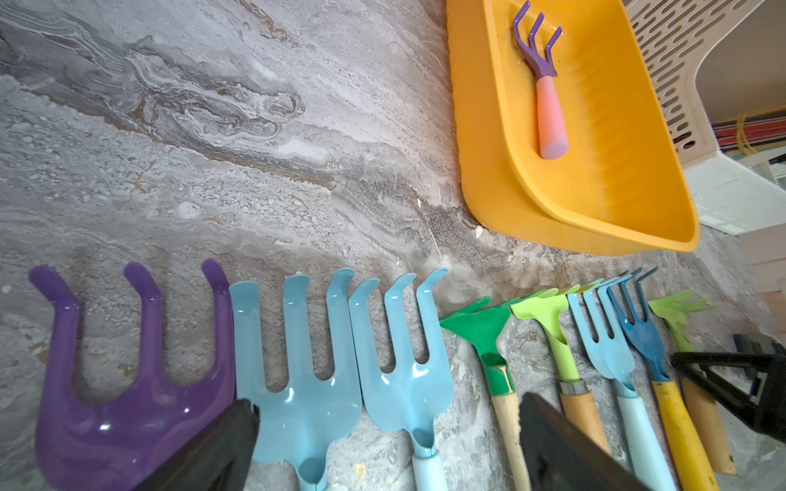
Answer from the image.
Prompt: What is the vertical displacement of the pink handle from the gripper axis in the gripper's frame? [centimetres]
Response: up: 6.3

Prompt: Do you need to move left to be aligned with the pink handle? Yes or no?
Response: no

Prompt: If the hand keeps moving straight where it points, how far until the fingertips are level with the pink handle? [centimetres] Number only.
Response: 24.4

